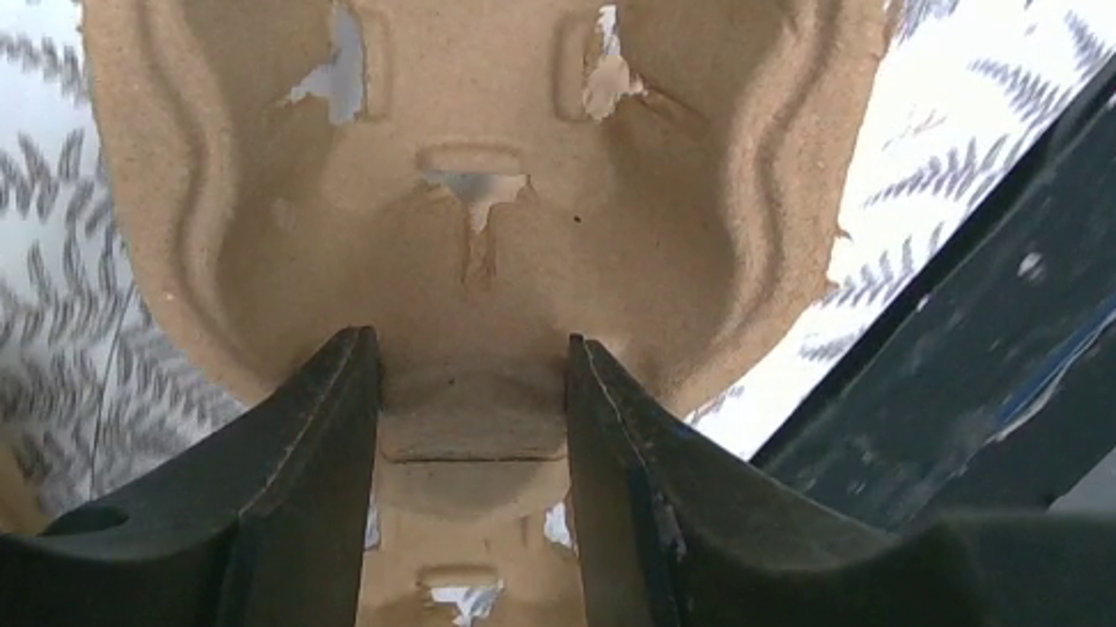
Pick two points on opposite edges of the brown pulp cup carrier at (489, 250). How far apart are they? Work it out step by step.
Actual span: about 10.4 cm
Opposite edges: (129, 250), (830, 250)
Apparent span = 830 - 129 = 701 px
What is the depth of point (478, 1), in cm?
15.7
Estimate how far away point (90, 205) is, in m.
0.190
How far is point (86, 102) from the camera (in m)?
0.180
